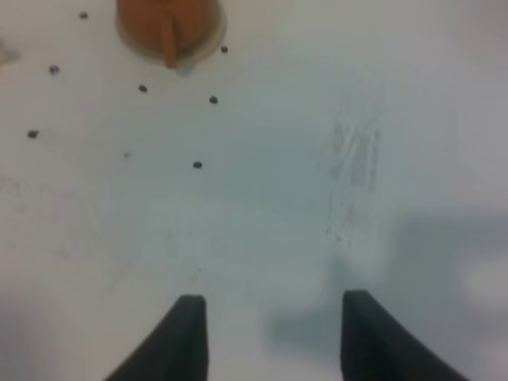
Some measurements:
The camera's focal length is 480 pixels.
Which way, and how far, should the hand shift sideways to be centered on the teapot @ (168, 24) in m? left: 0.069
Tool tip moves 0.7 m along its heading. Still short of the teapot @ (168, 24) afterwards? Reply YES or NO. NO
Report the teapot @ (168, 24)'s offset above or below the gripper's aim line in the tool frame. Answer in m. up: 0.044
